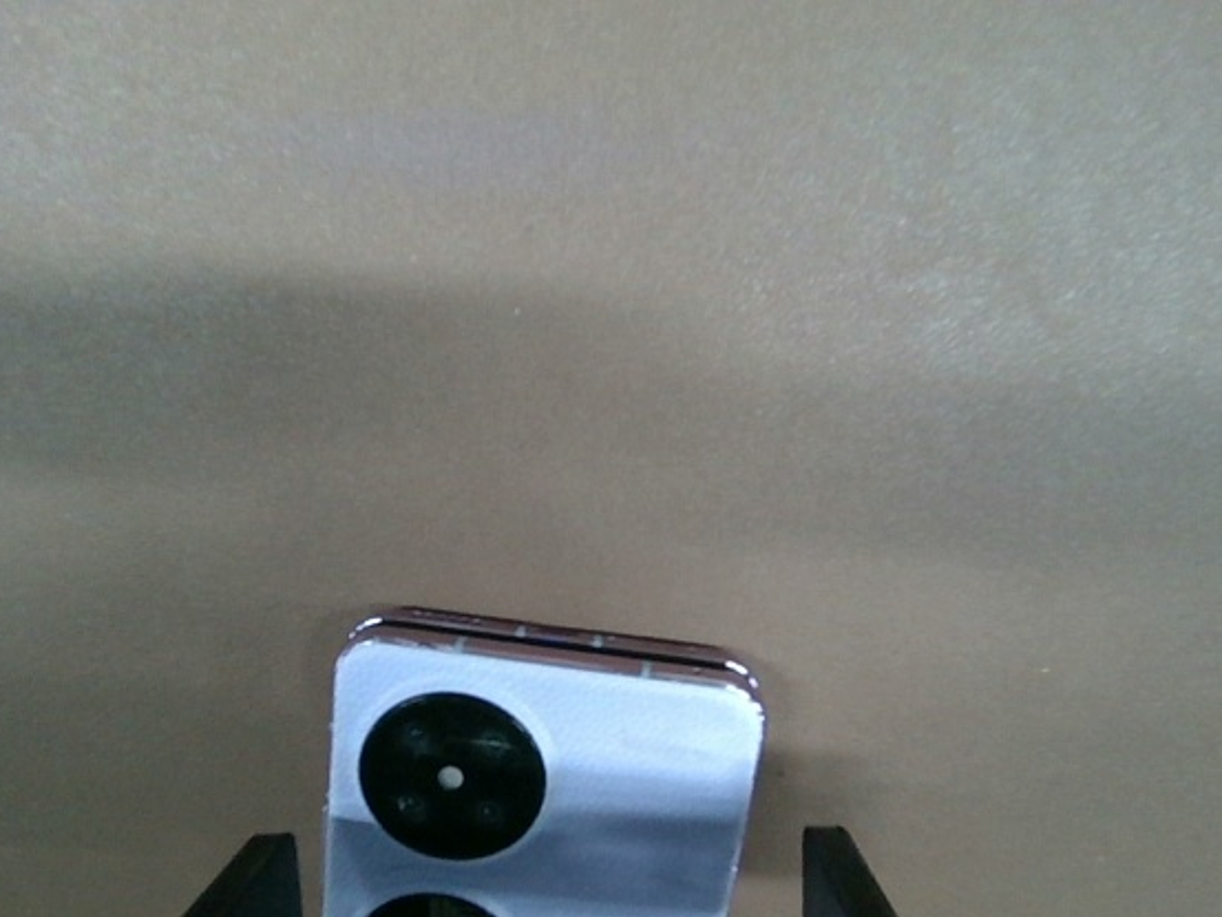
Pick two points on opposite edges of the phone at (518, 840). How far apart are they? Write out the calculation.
Actual size ~ 7.0 cm
Opposite edges: (327, 817), (737, 867)
Size in pixels = sqrt((737 - 327)**2 + (867 - 817)**2) = 413 px
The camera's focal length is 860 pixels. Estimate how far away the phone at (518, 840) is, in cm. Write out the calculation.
Distance from the camera = focal length * actual size / size in pixels = 860 * 7.0 / 413 = 14.6 cm
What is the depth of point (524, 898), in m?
0.15
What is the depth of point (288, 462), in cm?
14.9
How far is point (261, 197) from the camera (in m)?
0.14
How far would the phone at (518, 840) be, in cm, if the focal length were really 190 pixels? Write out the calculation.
Distance from the camera = focal length * actual size / size in pixels = 190 * 7.0 / 413 = 3.2 cm
